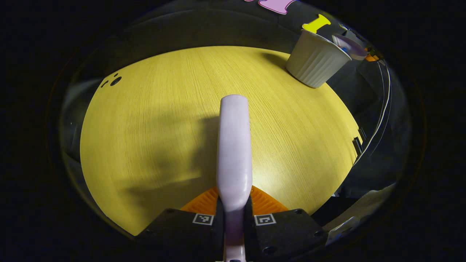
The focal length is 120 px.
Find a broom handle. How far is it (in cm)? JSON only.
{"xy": [233, 145], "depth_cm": 10.9}
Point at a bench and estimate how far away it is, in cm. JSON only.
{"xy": [153, 120], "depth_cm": 16.4}
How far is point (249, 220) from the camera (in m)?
0.066
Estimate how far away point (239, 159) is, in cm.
10.4
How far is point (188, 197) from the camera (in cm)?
12.8
